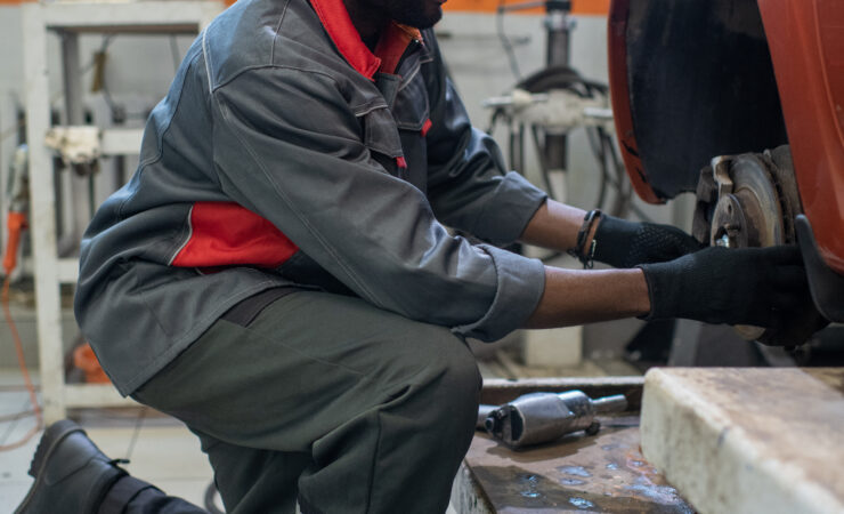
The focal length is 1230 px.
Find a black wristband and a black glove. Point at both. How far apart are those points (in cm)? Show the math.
Black wristband: pixel (583, 240), depth ~ 178.9 cm
Black glove: pixel (730, 287), depth ~ 141.1 cm
Offset across the image ~ 13.3 cm
Depth offset = 178.9 - 141.1 = 37.8 cm
Total distance = sqrt(offset across the image**2 + depth offset**2) = sqrt(13.3**2 + 37.8**2) = 40.1 cm
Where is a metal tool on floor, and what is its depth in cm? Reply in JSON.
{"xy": [546, 416], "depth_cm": 169.6}
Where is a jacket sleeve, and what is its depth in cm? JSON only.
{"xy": [358, 207], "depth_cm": 139.8}
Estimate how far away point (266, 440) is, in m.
1.490
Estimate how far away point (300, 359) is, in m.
1.441
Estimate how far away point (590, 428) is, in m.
1.778
